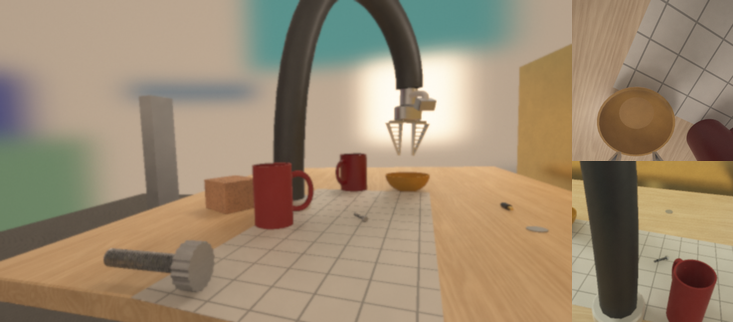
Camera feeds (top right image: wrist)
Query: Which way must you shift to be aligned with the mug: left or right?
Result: Right, as far as I can tell.
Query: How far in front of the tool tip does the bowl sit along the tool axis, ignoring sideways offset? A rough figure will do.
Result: 0.08 metres in the pointing direction.
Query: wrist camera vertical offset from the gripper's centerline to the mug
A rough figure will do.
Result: 0.02 metres down relative to the gripper axis.
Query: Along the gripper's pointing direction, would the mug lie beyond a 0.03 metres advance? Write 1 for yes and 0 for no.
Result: 0
